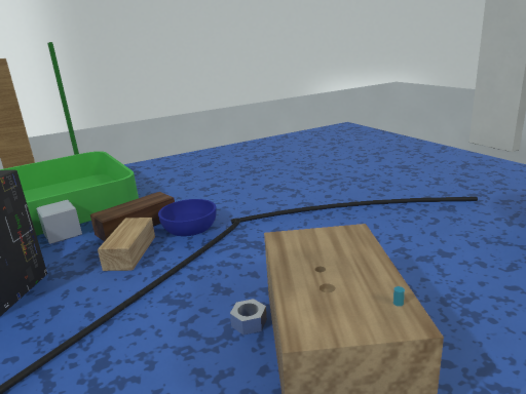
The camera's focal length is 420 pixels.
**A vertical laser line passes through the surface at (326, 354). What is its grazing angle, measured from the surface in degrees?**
1

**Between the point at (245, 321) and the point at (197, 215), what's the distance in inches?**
7.0

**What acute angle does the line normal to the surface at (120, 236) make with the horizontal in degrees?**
90

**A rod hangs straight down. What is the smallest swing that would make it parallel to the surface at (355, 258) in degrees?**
90

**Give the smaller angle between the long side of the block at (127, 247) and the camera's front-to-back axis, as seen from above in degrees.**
6

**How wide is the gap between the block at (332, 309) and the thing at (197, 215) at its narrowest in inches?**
4.4

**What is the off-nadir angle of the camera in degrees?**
68

